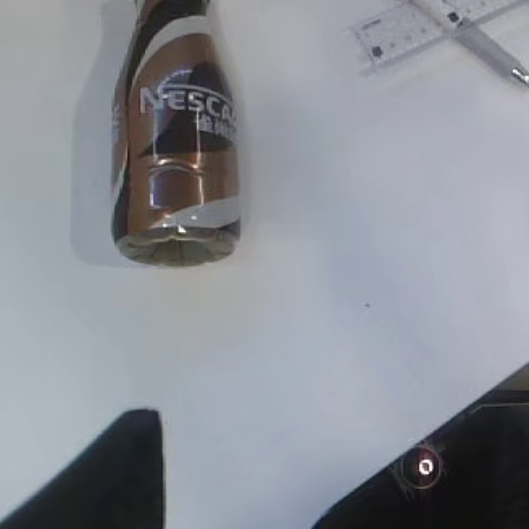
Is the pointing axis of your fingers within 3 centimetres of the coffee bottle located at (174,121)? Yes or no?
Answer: no
